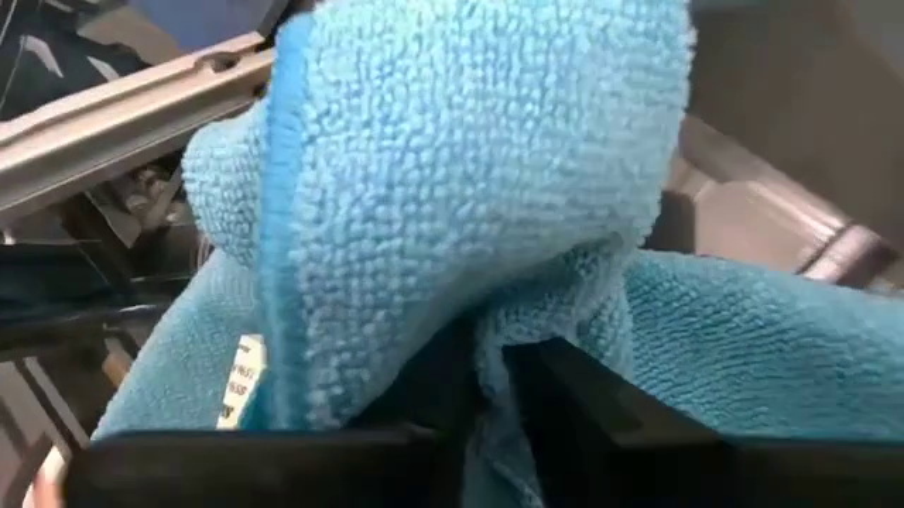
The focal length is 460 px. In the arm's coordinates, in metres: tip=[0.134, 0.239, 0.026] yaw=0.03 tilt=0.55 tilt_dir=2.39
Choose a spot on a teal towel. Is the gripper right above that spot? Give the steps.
Teal towel: pixel (486, 359)
Going straight down, the gripper lands at: (499, 333)
Error right in the picture ≈ 0.006 m (measured parallel to the ground, though from here the point appears left of the landing spot)
Error up in the picture ≈ -0.001 m
Picture right, in the arm's axes = (cos(yaw), sin(yaw)) = (cos(0.03), sin(0.03)) = (1.000, 0.030)
Picture up, in the arm's axes = (-sin(yaw), cos(yaw)) = (-0.030, 1.000)
Move = error right × picture right + error up × picture up = 0.006 × (1.000, 0.030) + (-0.001) × (-0.030, 1.000) = (0.006, -0.001) m
New position = tip + move = (0.134, 0.239) + (0.006, -0.001) = (0.140, 0.238) m
Distance to move = √(0.006² + (-0.001)²) = 0.006 m
Lined up (within 0.02 m)? 0.006 < 0.02, so yes
